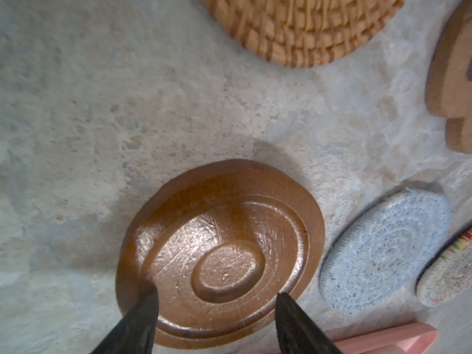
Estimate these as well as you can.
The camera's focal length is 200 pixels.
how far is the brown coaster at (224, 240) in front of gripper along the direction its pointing around 0.011 meters
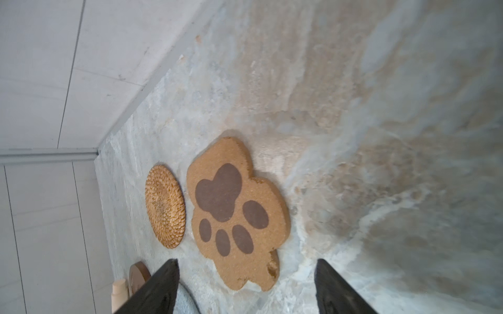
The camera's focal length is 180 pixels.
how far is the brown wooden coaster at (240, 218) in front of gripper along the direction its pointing around 0.053 meters
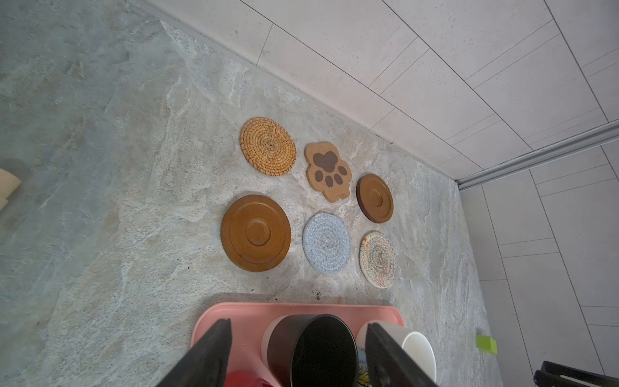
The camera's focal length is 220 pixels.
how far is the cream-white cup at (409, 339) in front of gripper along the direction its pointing around 0.144 meters
